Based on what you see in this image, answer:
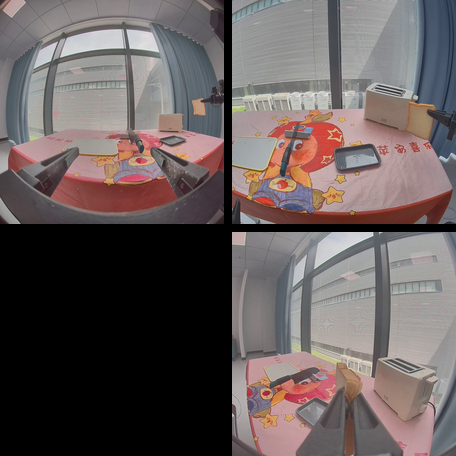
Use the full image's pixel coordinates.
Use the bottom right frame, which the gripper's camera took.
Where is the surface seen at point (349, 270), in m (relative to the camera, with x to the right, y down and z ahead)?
(0.048, -0.859, 1.016)

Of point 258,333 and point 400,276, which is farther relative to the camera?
point 258,333

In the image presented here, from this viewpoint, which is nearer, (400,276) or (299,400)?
(299,400)

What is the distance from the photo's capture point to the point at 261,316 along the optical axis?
284.3 cm

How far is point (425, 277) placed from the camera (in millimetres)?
508

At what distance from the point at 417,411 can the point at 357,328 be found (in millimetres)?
888

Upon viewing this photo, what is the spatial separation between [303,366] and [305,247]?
8.461ft

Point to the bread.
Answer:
(349, 383)

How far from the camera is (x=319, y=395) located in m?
0.407

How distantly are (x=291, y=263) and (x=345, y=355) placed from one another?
2.505 metres

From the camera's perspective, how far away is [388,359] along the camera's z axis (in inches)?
15.83

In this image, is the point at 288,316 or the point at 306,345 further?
the point at 288,316

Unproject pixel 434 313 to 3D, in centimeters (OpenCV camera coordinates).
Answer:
(63.1, -20.2, 52.3)

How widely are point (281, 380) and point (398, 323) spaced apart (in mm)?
854

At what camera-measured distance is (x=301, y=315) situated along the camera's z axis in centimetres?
164.7

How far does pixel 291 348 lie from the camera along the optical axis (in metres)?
2.234

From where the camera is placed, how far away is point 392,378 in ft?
1.055

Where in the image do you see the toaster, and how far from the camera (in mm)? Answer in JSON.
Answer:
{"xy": [401, 387], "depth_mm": 280}

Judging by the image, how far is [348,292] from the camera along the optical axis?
1069 mm
